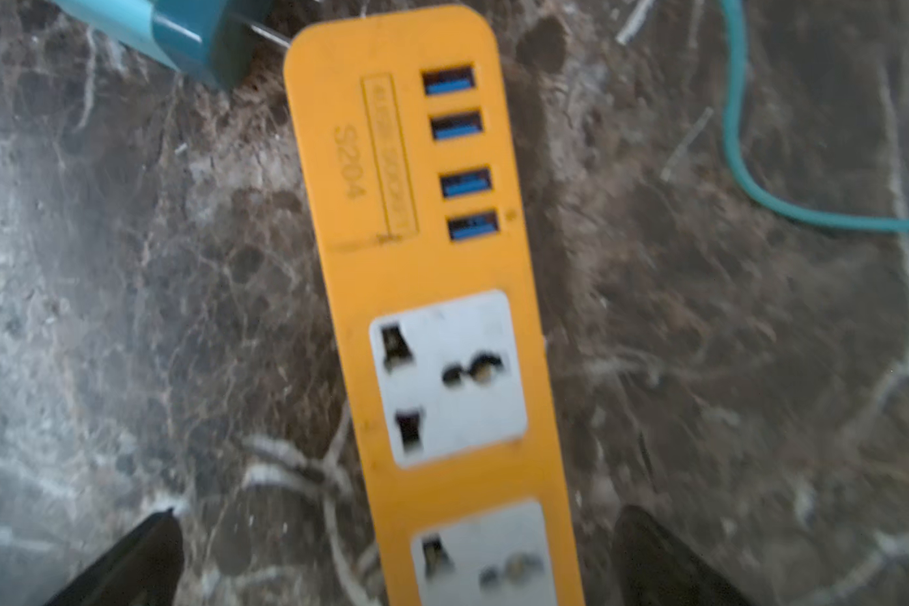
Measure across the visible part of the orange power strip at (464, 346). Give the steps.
True span ≈ 4.8 cm
Opposite edges: (341, 366), (541, 334)
Apparent span = √((541 - 341)² + (366 - 334)²) = 203 px
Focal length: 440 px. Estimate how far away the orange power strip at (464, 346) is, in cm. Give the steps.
Distance from the camera = focal length · true span / apparent span = 440 · 4.8 / 203 = 10.4 cm
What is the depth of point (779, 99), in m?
0.145
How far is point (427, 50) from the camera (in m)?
0.098
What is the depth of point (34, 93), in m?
0.113
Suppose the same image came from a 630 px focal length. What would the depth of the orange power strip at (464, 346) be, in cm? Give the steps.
Distance from the camera = focal length · true span / apparent span = 630 · 4.8 / 203 = 14.9 cm
